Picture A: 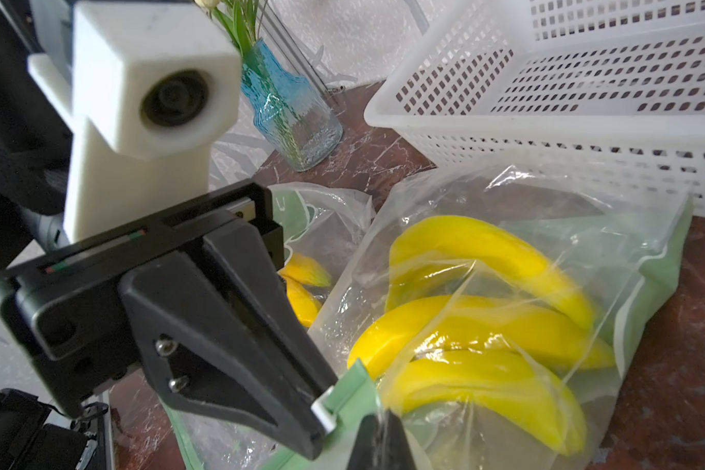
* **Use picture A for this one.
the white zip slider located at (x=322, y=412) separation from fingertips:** 2.4cm
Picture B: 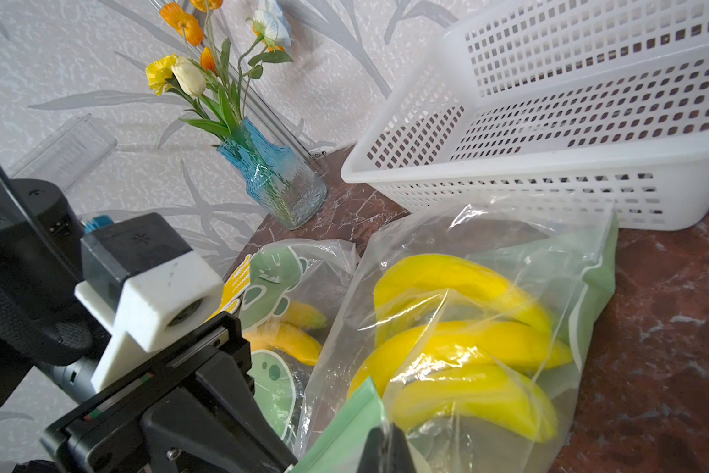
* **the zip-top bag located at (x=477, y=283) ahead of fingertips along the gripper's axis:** 13.2cm
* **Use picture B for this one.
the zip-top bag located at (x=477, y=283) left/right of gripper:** Right
